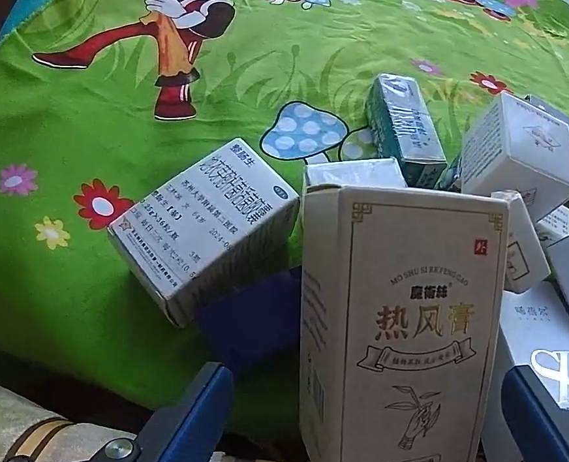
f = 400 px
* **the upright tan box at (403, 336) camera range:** 10.0 cm
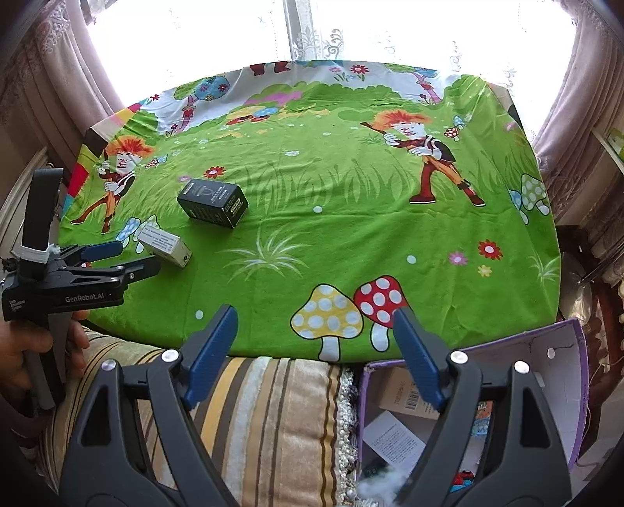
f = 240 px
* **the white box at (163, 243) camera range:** 23.7 cm
